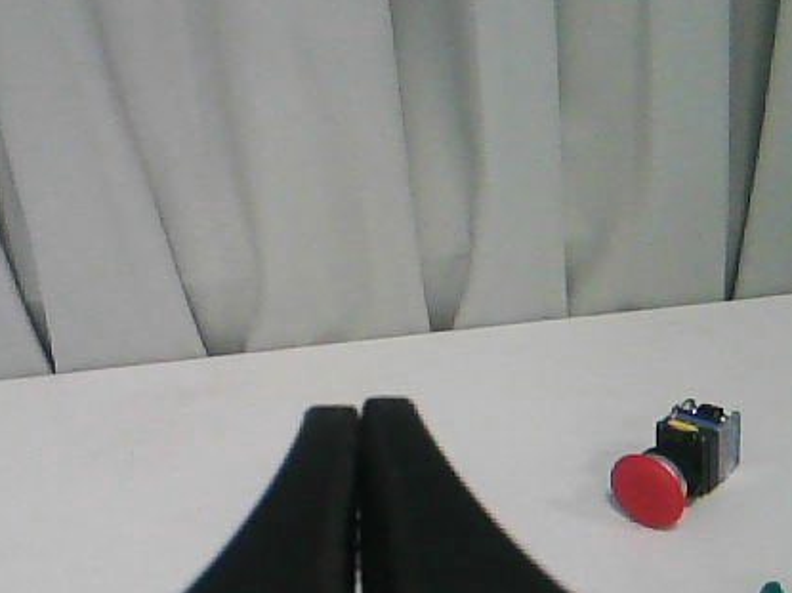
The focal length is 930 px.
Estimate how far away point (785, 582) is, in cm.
45.0
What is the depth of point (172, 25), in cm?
61.5
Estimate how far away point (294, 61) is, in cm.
62.4
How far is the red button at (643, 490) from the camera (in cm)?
49.7
